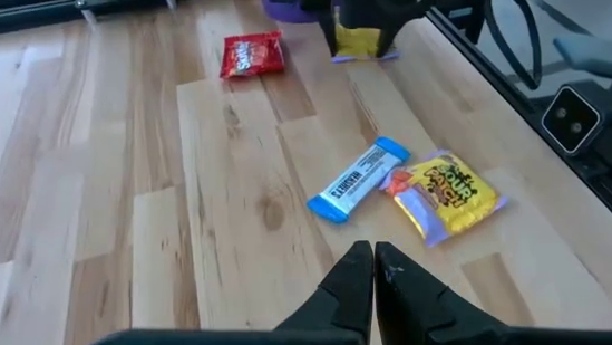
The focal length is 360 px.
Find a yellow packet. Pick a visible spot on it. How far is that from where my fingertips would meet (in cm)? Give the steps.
Where the fingertips would meet: at (375, 260), depth: about 11.0 cm
Yellow packet: at (445, 198), depth: about 27.7 cm
Forward = object depth - fingertip depth = 27.7 - 11.0 = 16.7 cm
Right of the fingertips: about 6.9 cm
Down from the fingertips: about -1.8 cm
Distance = sqrt(forward^2 + right^2 + down^2) = sqrt(16.7^2 + 6.9^2 + (-1.8)^2) = 18.2 cm
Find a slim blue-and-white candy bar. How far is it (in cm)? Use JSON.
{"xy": [338, 199], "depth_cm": 28.4}
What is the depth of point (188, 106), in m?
0.372
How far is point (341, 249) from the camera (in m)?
0.268
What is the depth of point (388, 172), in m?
0.298
